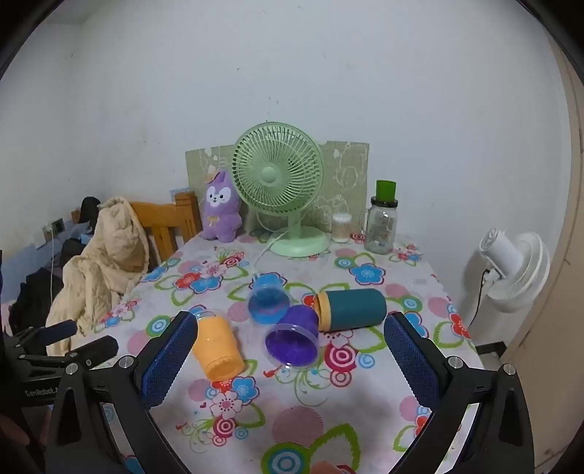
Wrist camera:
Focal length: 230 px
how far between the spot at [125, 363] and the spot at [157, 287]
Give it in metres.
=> approximately 0.464m
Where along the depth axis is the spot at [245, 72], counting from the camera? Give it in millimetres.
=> approximately 523mm
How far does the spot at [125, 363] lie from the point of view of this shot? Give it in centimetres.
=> approximately 6.1cm
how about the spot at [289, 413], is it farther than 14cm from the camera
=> yes
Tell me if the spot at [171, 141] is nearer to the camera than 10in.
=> no
